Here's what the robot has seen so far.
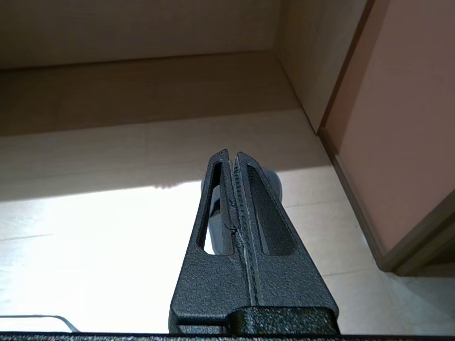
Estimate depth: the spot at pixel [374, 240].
That's 765 mm.
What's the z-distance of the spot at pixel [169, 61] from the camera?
Looks like 1245 mm.
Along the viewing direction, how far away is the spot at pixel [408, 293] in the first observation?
Somewhere near 724 mm.
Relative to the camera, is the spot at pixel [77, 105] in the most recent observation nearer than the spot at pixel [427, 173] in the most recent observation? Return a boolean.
false
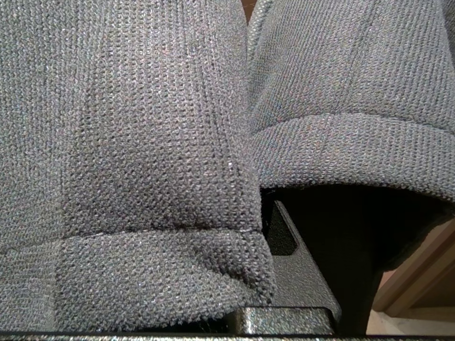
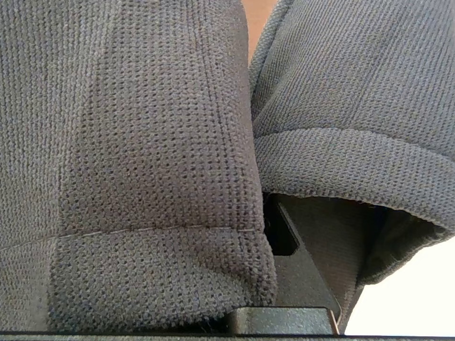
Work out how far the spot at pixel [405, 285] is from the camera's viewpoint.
Depth: 821 mm.
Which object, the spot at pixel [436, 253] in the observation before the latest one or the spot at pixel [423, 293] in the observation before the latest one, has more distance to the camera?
The spot at pixel [423, 293] in the observation before the latest one, it's more distant.
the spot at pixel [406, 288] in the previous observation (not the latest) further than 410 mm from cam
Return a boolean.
true
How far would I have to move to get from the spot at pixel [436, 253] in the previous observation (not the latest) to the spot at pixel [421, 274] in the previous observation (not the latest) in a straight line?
About 72 mm.
